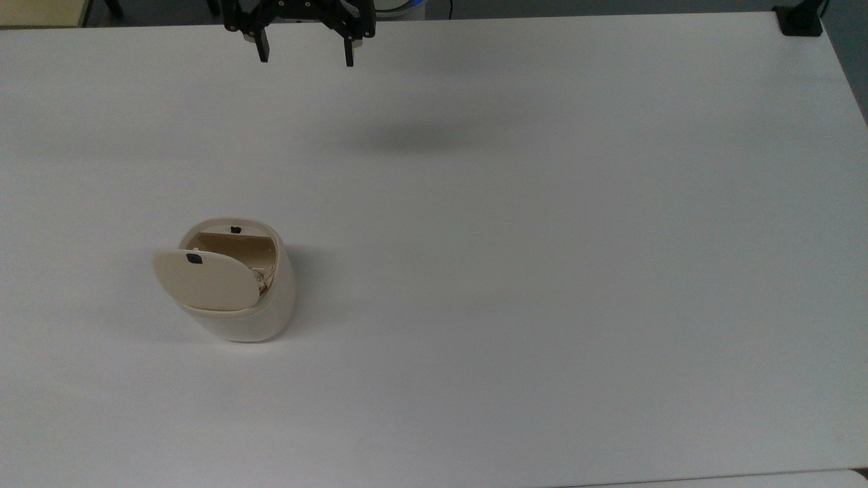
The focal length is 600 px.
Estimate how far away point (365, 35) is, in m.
0.620
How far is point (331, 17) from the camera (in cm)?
59.7
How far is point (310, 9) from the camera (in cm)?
58.4
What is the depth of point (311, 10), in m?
0.585
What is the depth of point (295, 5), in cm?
59.0
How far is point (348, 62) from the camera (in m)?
0.656
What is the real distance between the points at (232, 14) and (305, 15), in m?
0.072
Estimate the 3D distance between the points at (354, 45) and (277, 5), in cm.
9.1
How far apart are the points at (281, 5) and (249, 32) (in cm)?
5.7
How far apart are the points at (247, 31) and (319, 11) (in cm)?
8.6
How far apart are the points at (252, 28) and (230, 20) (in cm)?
2.2
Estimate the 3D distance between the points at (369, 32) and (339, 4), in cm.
4.1
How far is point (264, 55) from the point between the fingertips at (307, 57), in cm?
4.5
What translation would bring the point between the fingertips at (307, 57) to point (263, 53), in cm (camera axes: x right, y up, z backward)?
-4.4, -0.1, 1.7
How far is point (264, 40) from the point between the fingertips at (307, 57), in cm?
4.8
